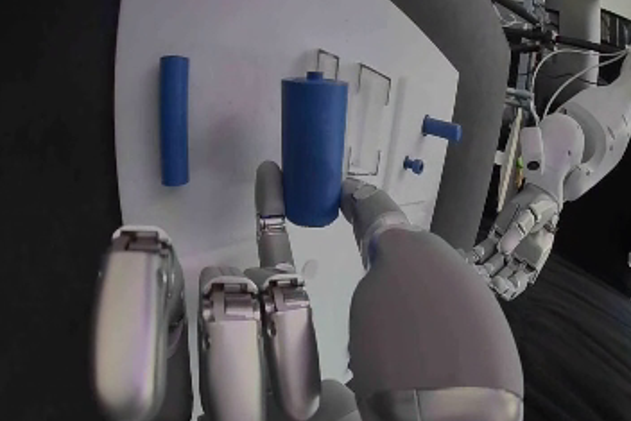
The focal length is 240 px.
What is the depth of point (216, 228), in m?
0.139
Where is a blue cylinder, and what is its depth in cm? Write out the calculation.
Position in the image: (172, 68)
Edge pixels: (174, 56), (174, 185)
Size in the image = 185 − 56 = 129 px
True size ≈ 4.9 cm
Distance = focal length × true size / size in the image = 240 × 4.9 / 129 = 9.1 cm
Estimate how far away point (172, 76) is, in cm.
8.6
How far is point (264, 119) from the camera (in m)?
0.137
